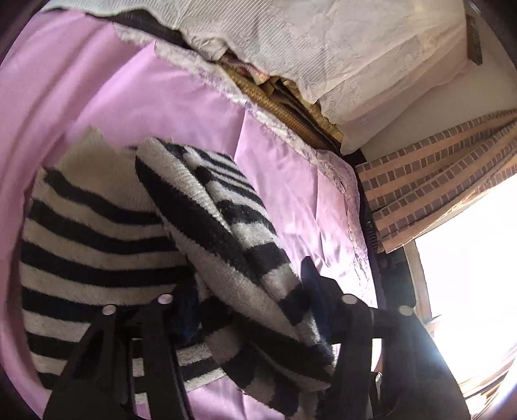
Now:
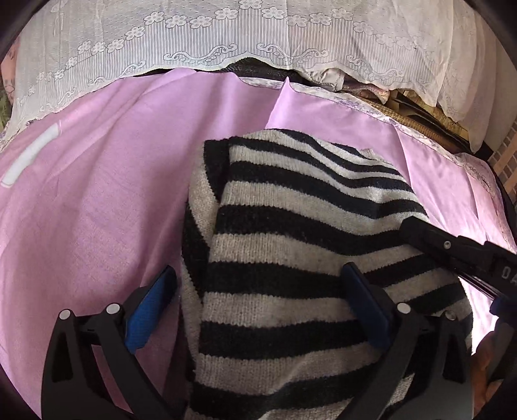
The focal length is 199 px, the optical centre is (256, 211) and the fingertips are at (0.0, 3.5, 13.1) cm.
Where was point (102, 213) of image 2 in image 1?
out of view
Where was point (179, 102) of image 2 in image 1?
[43, 58]
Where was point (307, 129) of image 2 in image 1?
[139, 100]
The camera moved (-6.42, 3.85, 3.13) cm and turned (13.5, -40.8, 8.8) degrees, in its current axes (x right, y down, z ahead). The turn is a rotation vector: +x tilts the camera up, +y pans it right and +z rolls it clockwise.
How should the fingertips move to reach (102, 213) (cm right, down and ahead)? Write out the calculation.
Match in image 1: out of view, so can't triangulate
Estimated depth ≈ 11.3 cm
Right of the camera ≈ -11.2 cm
Down from the camera ≈ 0.1 cm
From the fingertips = (right, down, depth) - fingertips = (-11.2, 0.1, 11.3) - (0.0, 3.5, 13.1) = (-11.2, -3.4, -1.8) cm
Is that point where the fingertips would close? no
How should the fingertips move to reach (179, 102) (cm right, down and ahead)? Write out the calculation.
Match in image 1: (43, 58)
Lens distortion: too large to triangulate
Estimated depth ≈ 24.4 cm
Right of the camera ≈ -11.4 cm
Down from the camera ≈ -16.0 cm
From the fingertips = (right, down, depth) - fingertips = (-11.4, -16.0, 24.4) - (0.0, 3.5, 13.1) = (-11.4, -19.5, 11.3) cm
Is that point where the fingertips would close? no
